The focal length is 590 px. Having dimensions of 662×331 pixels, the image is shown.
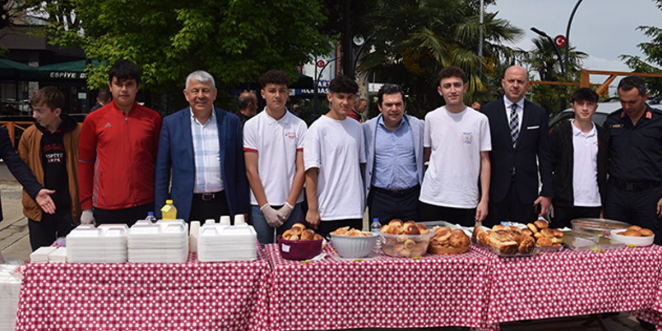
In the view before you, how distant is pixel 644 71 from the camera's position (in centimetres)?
2772

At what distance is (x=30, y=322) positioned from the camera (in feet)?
10.3

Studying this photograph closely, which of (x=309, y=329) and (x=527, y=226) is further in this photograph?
(x=527, y=226)

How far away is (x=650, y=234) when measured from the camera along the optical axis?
12.9ft

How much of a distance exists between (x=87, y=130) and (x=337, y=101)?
1778 millimetres

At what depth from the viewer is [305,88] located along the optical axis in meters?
19.1

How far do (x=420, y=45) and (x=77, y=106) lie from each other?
16.2 m

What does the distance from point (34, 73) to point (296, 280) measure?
1798 centimetres

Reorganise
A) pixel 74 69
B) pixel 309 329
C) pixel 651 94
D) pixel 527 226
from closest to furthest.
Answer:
pixel 309 329 → pixel 527 226 → pixel 74 69 → pixel 651 94

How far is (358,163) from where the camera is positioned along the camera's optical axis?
4.45 meters

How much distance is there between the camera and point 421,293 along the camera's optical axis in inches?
137

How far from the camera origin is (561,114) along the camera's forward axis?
8.94 m

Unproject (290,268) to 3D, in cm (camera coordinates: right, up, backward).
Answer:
(-22, -58, -331)

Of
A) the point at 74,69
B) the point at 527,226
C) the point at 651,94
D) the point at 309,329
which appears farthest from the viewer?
the point at 651,94

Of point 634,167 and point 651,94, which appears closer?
point 634,167

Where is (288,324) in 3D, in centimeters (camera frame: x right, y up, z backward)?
(-24, -90, -333)

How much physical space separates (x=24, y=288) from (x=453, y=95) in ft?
10.1

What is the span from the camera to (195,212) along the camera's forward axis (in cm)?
420

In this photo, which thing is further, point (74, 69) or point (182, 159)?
point (74, 69)

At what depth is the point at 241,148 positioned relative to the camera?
14.2ft

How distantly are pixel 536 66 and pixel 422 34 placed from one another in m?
9.00

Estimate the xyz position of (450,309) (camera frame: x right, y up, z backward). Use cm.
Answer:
(72, -87, -353)

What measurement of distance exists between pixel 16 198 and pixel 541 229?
10.9 m
